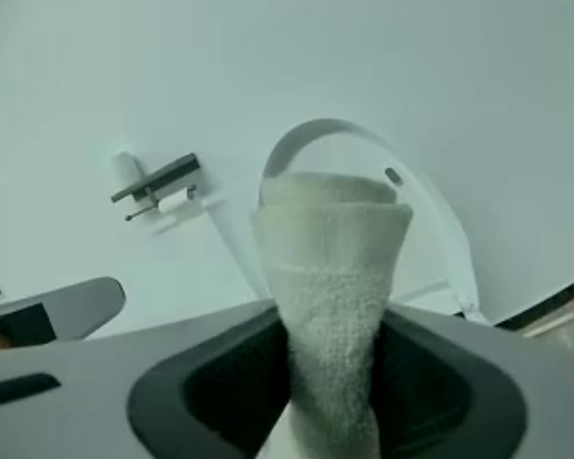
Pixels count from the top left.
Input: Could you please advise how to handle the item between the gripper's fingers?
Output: Keep a firm but gentle grip
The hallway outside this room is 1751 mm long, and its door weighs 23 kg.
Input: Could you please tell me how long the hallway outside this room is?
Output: 1751 mm
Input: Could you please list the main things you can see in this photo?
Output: Gripper, pale cloth, curved white fixture, wall-mounted roll holder
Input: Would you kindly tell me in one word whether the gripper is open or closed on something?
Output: Closed
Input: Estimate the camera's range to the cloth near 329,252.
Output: 0.090 meters
